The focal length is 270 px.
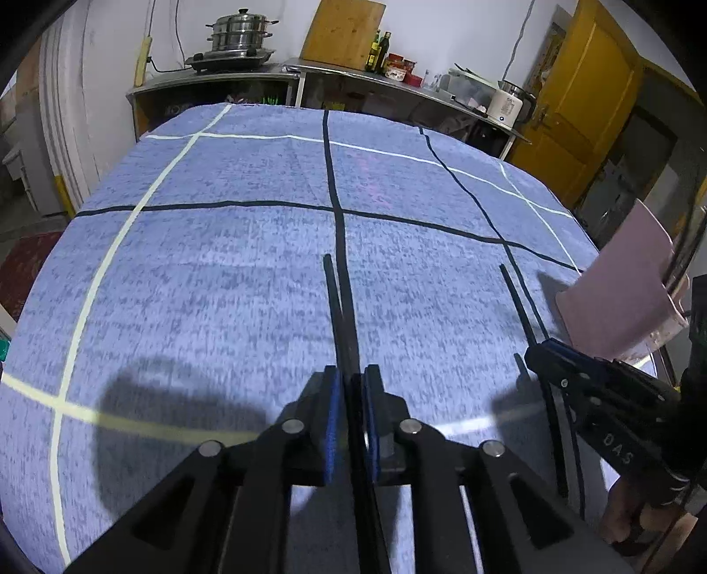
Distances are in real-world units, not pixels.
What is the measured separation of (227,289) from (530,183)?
22.48 inches

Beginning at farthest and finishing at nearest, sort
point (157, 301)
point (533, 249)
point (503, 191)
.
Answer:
point (503, 191) > point (533, 249) > point (157, 301)

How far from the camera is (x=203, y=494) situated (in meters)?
0.048

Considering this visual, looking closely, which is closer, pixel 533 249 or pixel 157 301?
pixel 157 301

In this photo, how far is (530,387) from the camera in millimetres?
148

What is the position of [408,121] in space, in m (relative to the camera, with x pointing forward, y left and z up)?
(1.210, -0.322, 0.985)

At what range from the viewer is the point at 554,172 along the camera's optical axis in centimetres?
118.5

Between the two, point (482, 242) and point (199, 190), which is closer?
point (199, 190)

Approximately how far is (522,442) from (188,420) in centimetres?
18.0

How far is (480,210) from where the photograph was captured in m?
0.262

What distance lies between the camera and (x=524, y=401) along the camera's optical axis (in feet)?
0.461

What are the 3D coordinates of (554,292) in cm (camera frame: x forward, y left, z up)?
(21.8, -20.7, 1.1)

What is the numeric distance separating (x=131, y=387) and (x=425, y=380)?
0.151 m

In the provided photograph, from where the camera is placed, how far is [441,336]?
0.508ft

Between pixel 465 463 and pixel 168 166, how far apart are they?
306 millimetres

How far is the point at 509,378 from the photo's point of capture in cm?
14.9

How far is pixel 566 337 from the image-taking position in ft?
0.608

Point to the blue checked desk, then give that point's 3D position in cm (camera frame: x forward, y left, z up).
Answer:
(220,274), at (14.3, 7.4, 1.7)
